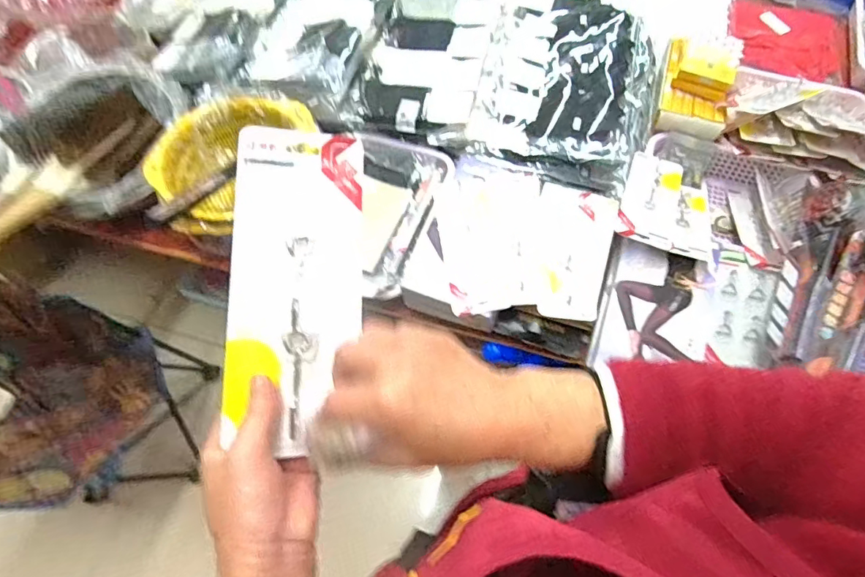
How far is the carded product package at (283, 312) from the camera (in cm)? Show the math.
Opposite edges: (304, 132), (283, 460)
Physical size ≈ 24.4 cm
Size in the image = sqrt((304 - 283)^2 + (460 - 132)^2) = 329 px
Focal length ≈ 500 px
Distance from the camera = focal length * physical size / size in the image = 500 * 24.4 / 329 = 37.1 cm
